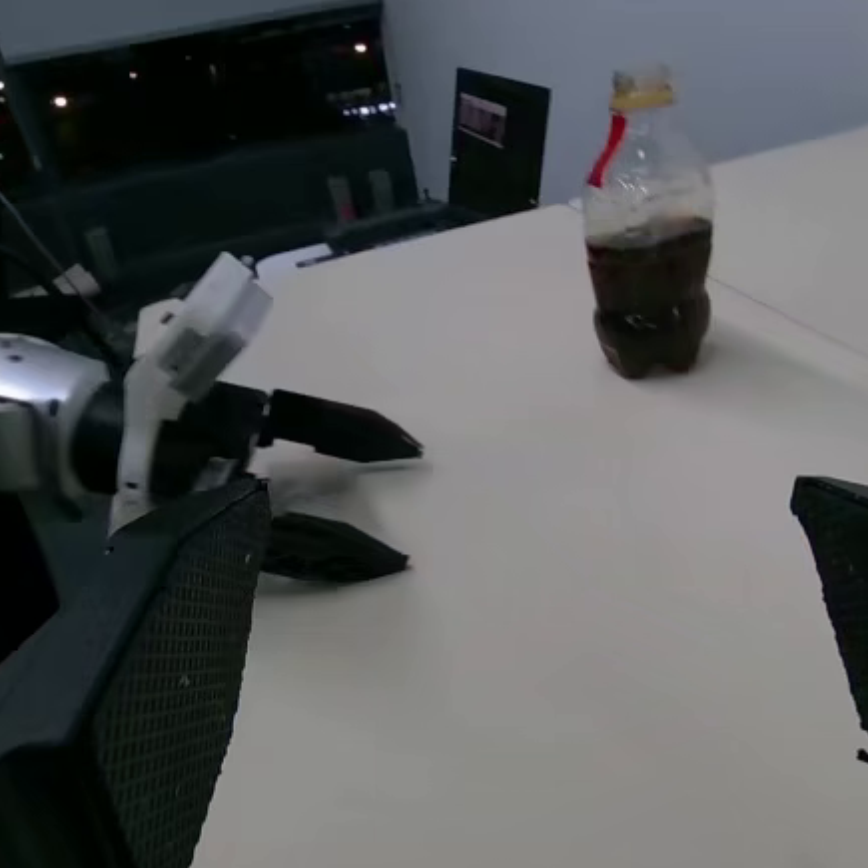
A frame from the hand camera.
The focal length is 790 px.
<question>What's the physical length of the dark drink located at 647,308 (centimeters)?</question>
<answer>15.4 cm.</answer>
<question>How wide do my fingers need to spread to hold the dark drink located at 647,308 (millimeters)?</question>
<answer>That'd be about 68 mm.</answer>
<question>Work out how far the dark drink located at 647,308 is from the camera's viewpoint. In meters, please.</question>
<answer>I'd estimate 0.405 m.</answer>
